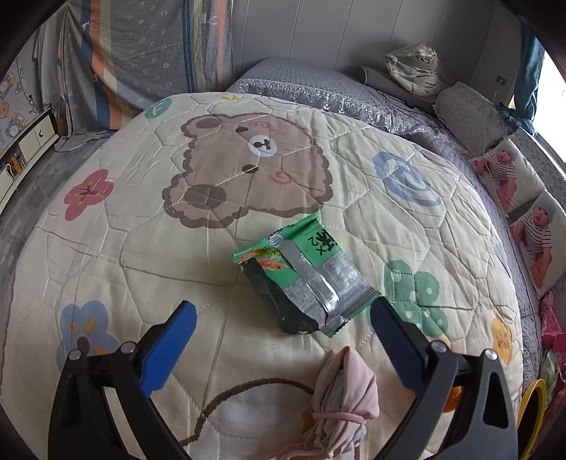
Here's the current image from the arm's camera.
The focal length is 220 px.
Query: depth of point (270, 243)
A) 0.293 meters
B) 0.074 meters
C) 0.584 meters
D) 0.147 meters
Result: D)
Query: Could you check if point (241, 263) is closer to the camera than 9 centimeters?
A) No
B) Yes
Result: A)
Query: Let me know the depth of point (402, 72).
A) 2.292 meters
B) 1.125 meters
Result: B)
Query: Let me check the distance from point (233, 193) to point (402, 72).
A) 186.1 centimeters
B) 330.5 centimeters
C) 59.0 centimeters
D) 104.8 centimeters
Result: A)
